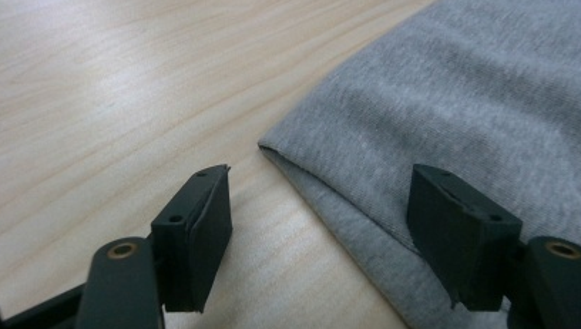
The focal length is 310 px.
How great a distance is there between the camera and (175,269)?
0.066m

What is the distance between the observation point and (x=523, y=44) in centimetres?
14.5

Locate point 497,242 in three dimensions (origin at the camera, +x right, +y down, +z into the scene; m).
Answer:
(0.043, 0.016, 0.063)

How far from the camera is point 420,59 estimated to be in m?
0.135

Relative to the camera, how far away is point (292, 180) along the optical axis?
10.4cm

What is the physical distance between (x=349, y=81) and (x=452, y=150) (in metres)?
0.044

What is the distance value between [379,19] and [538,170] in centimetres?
11.9

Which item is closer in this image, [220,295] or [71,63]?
[220,295]

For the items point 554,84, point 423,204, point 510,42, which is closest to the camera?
point 423,204

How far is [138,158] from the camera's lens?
0.122 metres

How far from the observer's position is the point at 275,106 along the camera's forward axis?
13.9 cm

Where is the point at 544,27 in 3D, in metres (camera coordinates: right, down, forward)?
(0.130, -0.070, 0.155)

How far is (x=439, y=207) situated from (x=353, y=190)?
2.6 centimetres

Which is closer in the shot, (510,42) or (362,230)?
(362,230)

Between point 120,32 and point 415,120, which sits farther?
point 120,32

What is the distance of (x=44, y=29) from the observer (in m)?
0.159

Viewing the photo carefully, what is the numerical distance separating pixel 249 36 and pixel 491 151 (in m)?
0.125

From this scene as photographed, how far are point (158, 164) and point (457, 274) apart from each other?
0.349 feet

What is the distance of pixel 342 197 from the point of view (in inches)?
3.83

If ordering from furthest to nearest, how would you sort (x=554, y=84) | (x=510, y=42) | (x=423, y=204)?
(x=510, y=42) > (x=554, y=84) > (x=423, y=204)

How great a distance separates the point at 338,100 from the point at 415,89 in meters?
0.032

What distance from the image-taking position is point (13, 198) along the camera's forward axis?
4.42 inches

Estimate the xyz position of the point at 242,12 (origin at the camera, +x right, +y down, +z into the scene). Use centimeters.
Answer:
(-2.7, -8.5, 17.3)
